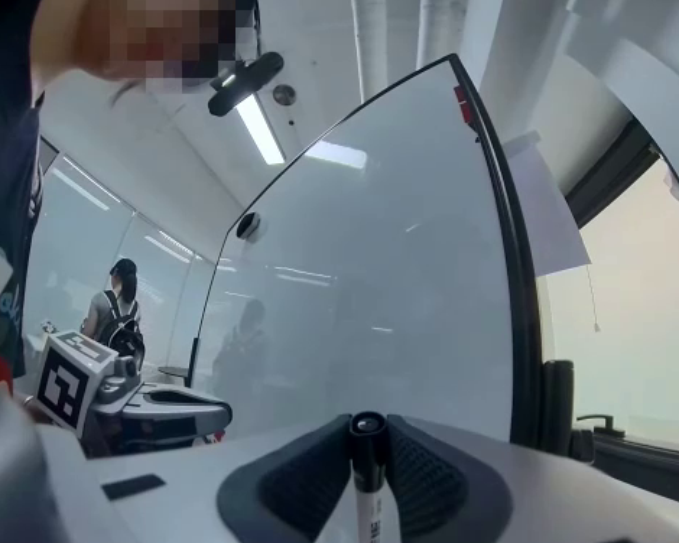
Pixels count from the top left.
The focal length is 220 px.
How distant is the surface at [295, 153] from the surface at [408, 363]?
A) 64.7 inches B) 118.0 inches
B)

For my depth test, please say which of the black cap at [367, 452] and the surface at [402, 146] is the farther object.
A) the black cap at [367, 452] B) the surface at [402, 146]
B)

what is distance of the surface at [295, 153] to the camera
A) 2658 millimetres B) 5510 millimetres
A)

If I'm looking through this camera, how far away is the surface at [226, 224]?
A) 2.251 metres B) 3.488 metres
B)

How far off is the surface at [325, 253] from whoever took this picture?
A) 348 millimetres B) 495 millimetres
A)

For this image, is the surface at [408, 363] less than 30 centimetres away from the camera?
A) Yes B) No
A)

